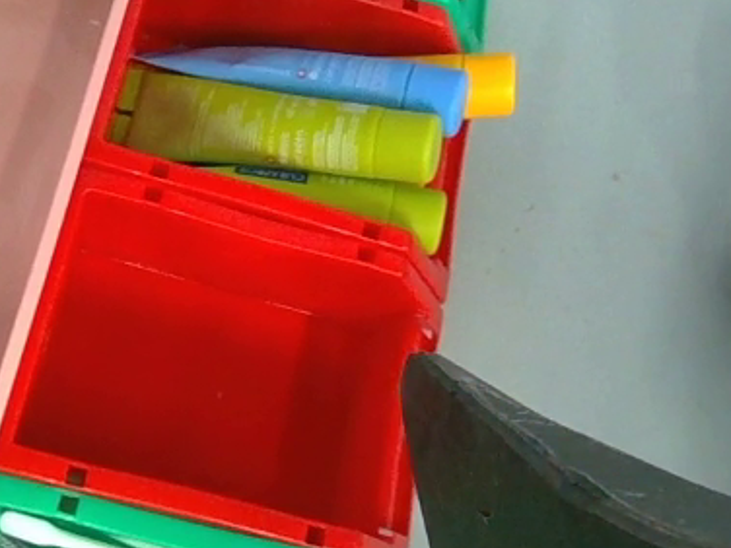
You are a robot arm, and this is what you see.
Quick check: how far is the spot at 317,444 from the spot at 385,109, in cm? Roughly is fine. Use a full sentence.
The distance of the spot at 317,444 from the spot at 385,109 is about 15 cm.
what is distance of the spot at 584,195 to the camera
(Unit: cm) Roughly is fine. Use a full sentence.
Along the camera's viewing axis, the spot at 584,195 is 48 cm out.
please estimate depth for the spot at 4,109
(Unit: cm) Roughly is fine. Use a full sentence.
From the viewpoint of this photo, the spot at 4,109 is 38 cm away.
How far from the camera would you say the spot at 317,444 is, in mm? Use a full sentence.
The spot at 317,444 is at a depth of 391 mm.
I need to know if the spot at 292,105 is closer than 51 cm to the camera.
Yes.
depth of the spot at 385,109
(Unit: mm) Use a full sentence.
The estimated depth of the spot at 385,109 from the camera is 353 mm.
